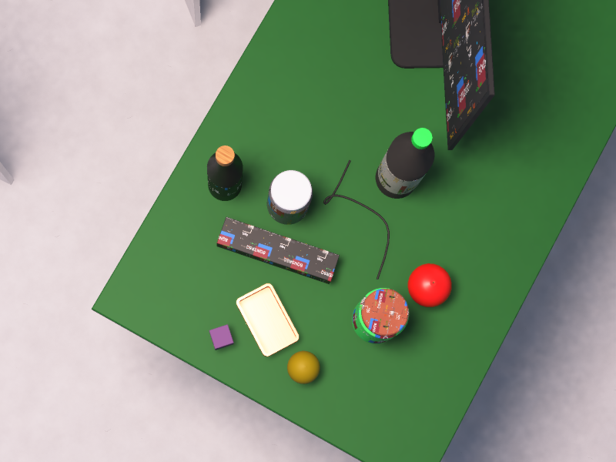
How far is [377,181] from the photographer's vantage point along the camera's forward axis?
2.22m

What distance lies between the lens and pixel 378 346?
2190 mm

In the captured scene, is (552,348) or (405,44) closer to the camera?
(405,44)

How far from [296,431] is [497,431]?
0.46 m

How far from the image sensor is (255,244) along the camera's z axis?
7.110ft

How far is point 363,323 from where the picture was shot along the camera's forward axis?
6.805ft

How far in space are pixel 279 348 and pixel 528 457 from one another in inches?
36.66

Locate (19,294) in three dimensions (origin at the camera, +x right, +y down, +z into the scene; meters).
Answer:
(-0.651, 0.143, 2.827)

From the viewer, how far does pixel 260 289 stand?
7.128ft

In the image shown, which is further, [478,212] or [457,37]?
[478,212]

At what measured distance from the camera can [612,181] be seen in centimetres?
296.4

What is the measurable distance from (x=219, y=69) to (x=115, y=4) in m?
0.29

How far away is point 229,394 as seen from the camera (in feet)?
9.25

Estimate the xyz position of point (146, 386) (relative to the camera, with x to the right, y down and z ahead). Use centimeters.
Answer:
(-36.2, 35.0, 281.1)

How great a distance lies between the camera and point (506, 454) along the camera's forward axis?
9.313 feet

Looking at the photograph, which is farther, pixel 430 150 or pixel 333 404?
pixel 333 404

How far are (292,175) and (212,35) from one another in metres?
0.96
